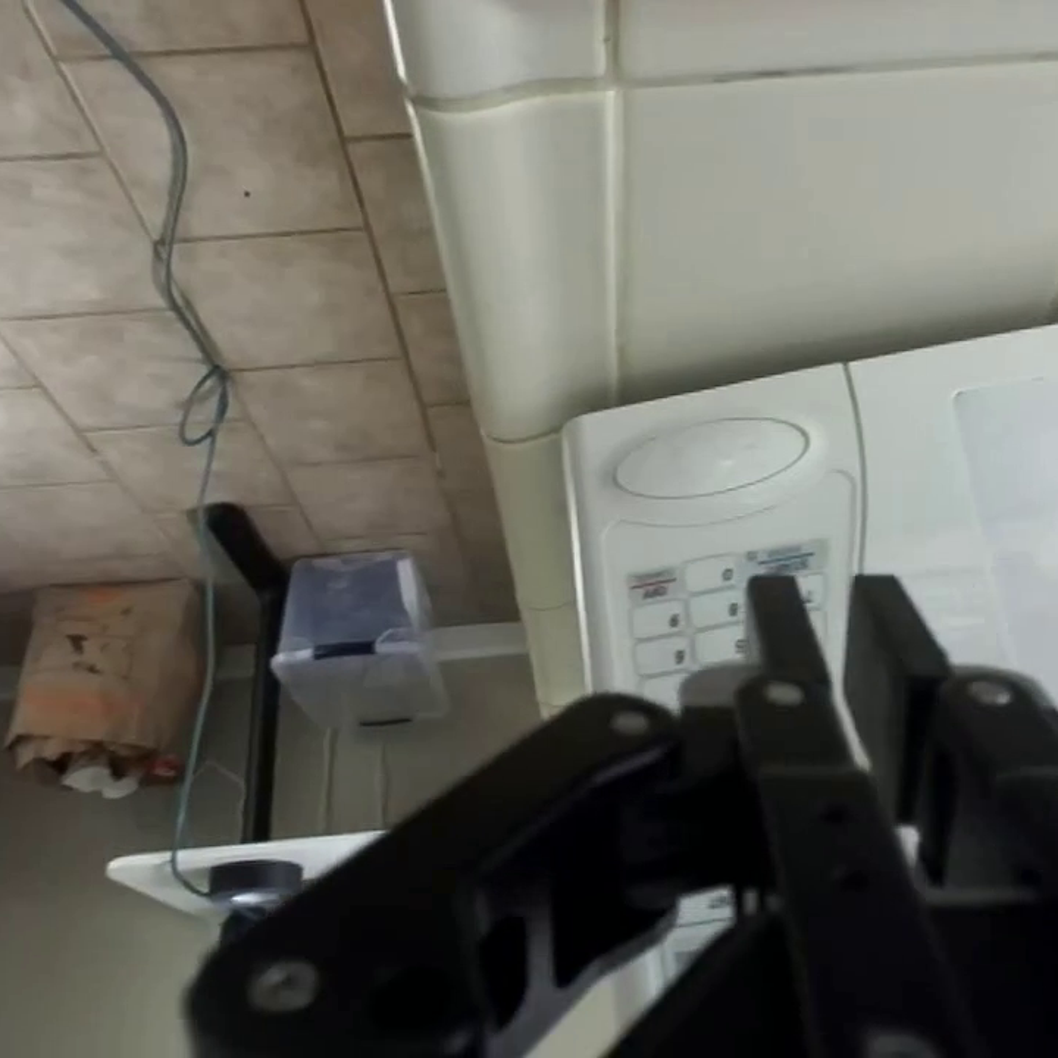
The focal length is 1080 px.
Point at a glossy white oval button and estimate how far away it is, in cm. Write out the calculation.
Location: (714, 457)
Opposite edges: (615, 476), (807, 438)
Size in the image = √((807 - 615)² + (476 - 438)²) = 196 px
Physical size ≈ 6.3 cm
Depth = focal length · physical size / size in the image = 1080 · 6.3 / 196 = 34.7 cm
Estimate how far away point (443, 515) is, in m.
2.255
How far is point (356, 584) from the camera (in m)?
2.381
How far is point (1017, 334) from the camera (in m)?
0.354
